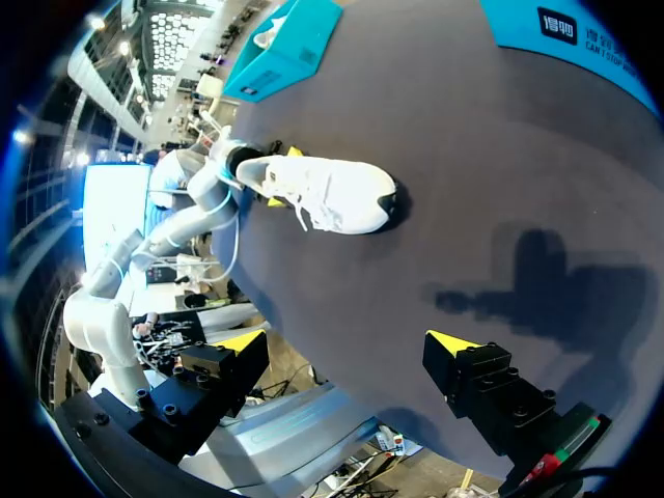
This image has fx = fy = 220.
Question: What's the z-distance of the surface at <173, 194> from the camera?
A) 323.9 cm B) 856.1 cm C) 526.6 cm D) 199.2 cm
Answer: D) 199.2 cm

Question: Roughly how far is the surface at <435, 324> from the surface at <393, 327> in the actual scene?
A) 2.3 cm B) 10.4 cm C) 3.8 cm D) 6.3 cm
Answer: D) 6.3 cm

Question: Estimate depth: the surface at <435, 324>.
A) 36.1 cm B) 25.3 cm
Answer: B) 25.3 cm

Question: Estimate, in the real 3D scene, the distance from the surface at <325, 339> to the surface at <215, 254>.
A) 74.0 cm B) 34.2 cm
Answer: A) 74.0 cm

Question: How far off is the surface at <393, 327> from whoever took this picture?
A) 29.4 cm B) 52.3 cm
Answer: A) 29.4 cm

